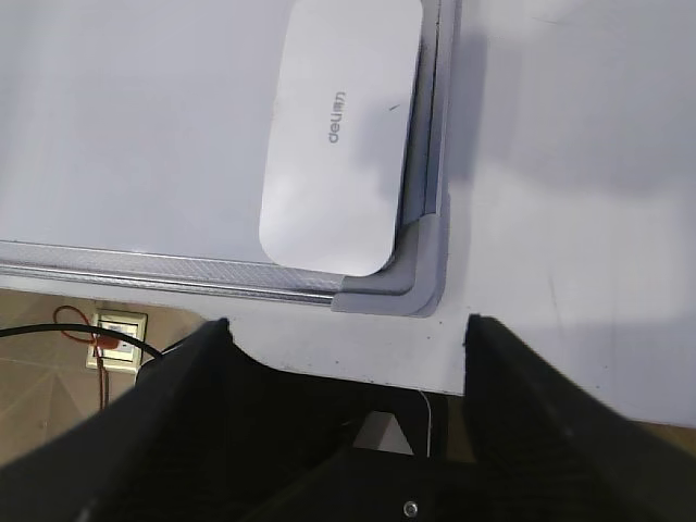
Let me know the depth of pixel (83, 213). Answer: 11.4 inches
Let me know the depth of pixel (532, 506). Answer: 3.3 inches
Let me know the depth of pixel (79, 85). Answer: 11.8 inches
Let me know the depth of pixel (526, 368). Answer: 3.7 inches
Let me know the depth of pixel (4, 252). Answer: 11.5 inches
